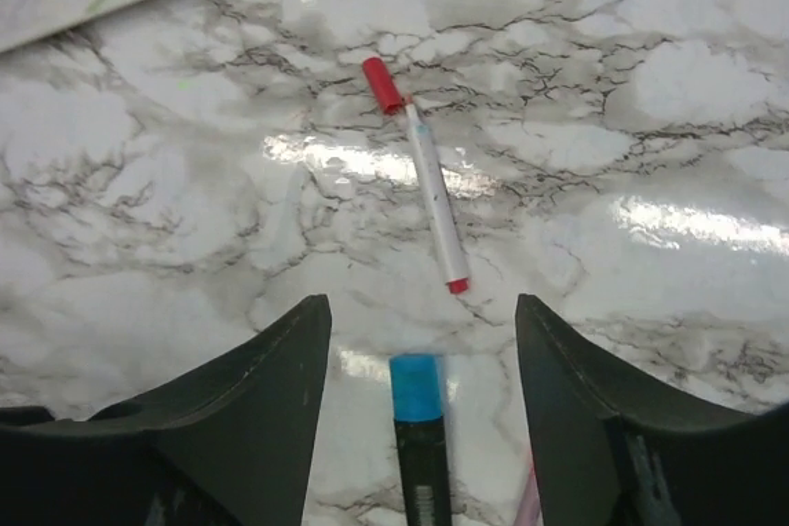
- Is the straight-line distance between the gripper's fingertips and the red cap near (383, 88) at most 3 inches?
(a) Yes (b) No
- (b) No
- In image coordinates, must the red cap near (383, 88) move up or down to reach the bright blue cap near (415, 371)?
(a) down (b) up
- (a) down
